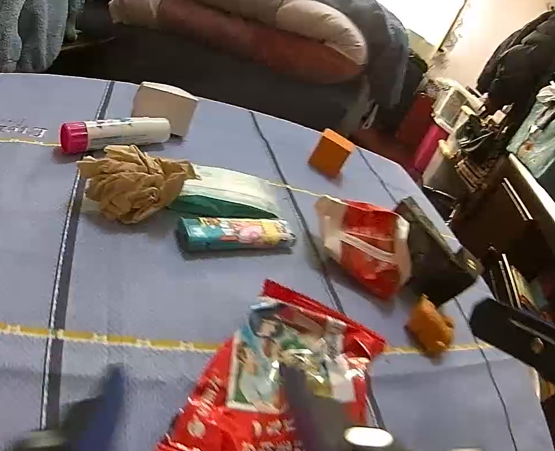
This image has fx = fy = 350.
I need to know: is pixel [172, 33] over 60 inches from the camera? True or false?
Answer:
False.
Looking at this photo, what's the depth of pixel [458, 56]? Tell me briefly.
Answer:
It's 100.8 inches away.
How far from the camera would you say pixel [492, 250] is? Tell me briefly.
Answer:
That's 42.9 inches.
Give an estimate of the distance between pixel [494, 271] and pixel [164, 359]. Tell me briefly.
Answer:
Roughly 46.9 inches.
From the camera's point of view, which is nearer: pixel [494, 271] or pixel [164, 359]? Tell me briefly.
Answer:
Pixel [164, 359] is the nearer one.
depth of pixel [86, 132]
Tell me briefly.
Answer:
It's roughly 8.5 inches from the lens.
